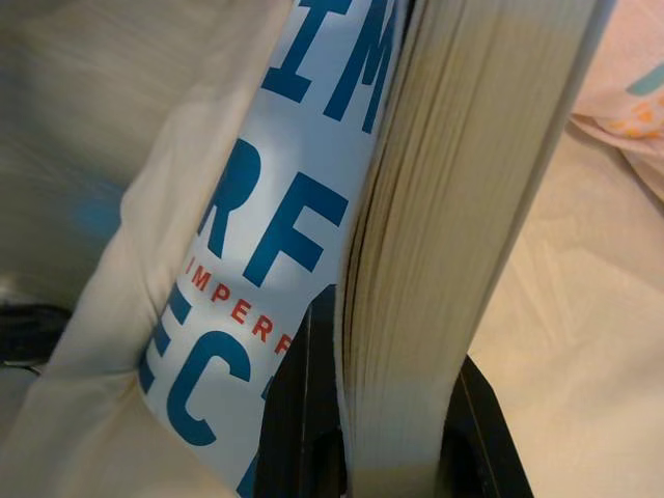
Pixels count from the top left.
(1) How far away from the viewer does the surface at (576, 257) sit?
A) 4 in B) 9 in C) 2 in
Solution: B)
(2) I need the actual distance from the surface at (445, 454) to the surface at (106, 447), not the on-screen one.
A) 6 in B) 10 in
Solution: A)
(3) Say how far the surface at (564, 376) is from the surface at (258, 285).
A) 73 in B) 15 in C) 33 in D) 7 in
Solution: D)
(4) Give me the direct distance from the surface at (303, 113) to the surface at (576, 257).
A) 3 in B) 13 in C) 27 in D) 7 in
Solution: D)
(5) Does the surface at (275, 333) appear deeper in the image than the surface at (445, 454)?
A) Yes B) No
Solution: A)
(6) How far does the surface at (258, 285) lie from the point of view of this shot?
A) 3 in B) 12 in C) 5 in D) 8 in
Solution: C)
